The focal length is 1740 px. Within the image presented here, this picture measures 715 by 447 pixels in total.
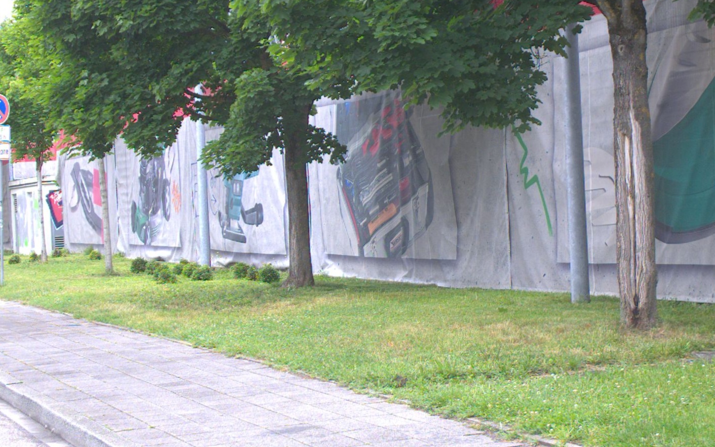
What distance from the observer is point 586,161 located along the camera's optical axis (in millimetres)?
19336

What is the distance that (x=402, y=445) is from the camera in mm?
10478

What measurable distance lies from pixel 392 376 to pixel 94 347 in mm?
6551

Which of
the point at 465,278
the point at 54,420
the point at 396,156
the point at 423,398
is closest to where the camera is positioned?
the point at 423,398

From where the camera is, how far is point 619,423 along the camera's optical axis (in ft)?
33.5

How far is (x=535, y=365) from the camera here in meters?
13.6

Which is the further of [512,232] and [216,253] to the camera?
[216,253]

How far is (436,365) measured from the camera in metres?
14.2

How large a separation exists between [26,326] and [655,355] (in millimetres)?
11660

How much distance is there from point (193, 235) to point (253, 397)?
88.1 ft

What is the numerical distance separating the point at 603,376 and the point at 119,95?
12284 mm

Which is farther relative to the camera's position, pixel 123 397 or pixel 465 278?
pixel 465 278

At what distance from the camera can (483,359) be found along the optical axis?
14.1 m

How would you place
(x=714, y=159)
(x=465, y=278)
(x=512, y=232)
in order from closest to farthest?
1. (x=714, y=159)
2. (x=512, y=232)
3. (x=465, y=278)

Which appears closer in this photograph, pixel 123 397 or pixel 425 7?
pixel 123 397

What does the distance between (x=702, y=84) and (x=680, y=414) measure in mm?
8756

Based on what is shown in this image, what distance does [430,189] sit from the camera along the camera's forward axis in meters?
26.0

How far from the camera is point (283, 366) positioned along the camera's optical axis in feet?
50.1

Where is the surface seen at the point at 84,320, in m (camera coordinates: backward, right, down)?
(-23.81, -3.75, 1.32)

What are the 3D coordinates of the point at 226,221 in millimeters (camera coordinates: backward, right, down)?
(-37254, -2810, -41)

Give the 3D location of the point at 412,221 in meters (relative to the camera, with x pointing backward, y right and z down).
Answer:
(-26.72, 0.85, -0.03)

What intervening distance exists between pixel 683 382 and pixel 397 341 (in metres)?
4.82

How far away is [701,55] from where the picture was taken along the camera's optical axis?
726 inches
